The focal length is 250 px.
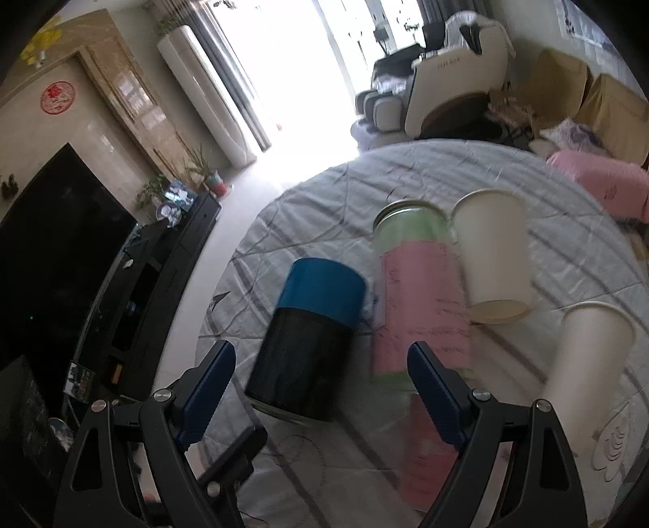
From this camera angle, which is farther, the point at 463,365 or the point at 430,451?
the point at 463,365

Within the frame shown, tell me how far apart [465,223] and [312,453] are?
0.209 m

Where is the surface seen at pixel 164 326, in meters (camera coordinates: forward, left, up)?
(1.283, 0.933, -0.287)

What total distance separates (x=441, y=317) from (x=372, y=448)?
104mm

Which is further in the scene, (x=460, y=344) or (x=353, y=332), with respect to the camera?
(x=353, y=332)

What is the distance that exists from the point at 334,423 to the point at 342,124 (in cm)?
255.5

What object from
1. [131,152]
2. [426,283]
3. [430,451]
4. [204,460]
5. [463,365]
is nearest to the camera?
[430,451]

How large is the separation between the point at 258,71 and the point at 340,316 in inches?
121.38

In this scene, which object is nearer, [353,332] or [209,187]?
[353,332]

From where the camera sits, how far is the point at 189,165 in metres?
1.851

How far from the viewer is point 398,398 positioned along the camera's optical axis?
160mm

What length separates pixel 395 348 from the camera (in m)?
0.130

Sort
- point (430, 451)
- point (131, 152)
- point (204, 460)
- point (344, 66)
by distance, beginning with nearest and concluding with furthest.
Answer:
point (430, 451) < point (204, 460) < point (131, 152) < point (344, 66)

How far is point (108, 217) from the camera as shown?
1102mm

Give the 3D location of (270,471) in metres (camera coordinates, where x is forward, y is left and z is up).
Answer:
(0.152, 0.039, -0.152)

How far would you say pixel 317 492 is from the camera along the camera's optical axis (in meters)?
0.134

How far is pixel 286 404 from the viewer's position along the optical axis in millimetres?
133

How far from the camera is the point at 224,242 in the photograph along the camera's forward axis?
161.6cm

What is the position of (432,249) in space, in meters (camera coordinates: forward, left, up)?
(0.156, -0.075, 0.019)

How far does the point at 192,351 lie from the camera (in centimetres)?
117.0

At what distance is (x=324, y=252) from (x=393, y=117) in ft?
4.886

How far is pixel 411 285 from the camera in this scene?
0.477 ft

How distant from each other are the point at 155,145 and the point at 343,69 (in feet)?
6.163
